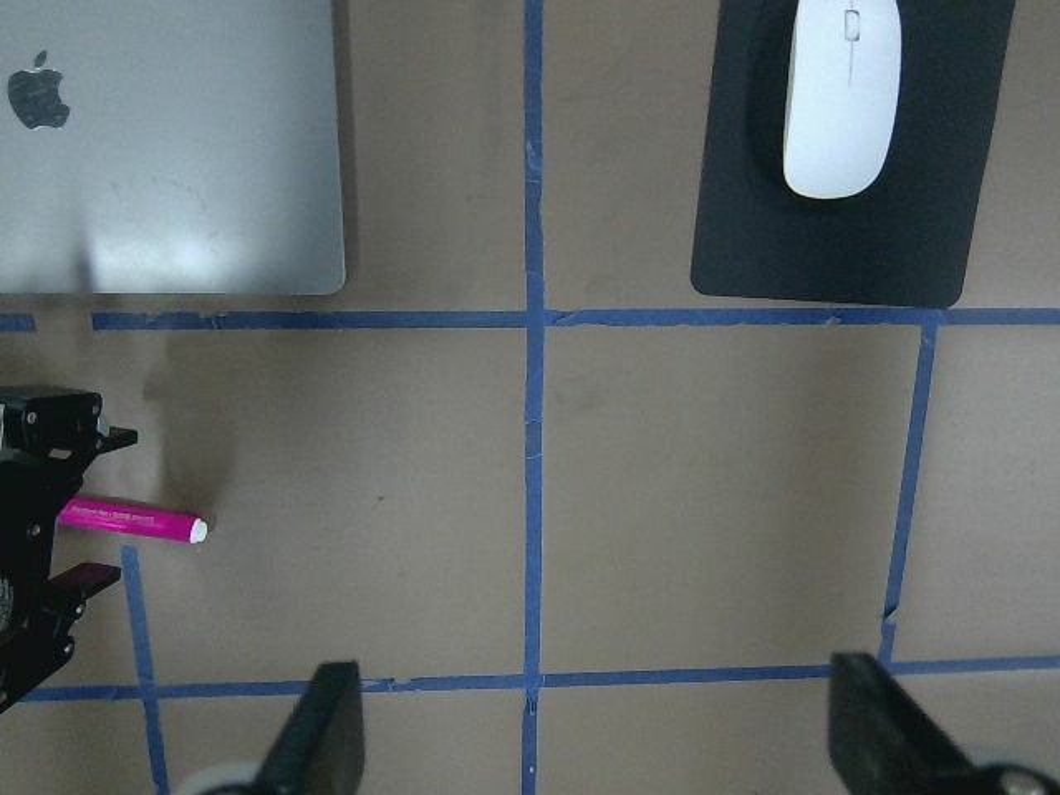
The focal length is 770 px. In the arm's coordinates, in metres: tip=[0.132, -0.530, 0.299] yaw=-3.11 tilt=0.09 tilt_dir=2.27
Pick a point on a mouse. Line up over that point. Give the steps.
Mouse: at (845, 67)
Spot straight below the gripper: (525, 402)
Error right in the image ≈ 0.170 m
Error up in the image ≈ 0.179 m
Image right, in the arm's axes = (cos(yaw), sin(yaw)) = (cos(-3.11), sin(-3.11)) = (-1.000, -0.032)
Image up, in the arm's axes = (-sin(yaw), cos(yaw)) = (0.032, -1.000)
Move = error right × image right + error up × image up = 0.170 × (-1.000, -0.032) + 0.179 × (0.032, -1.000) = (-0.164, -0.184) m
New position = tip + move = (0.132, -0.530) + (-0.164, -0.184) = (-0.032, -0.714) m
Length of the move = √((-0.164)² + (-0.184)²) = 0.246 m
Lined up already (within 0.02 m)? 0.246 ≥ 0.02, so no
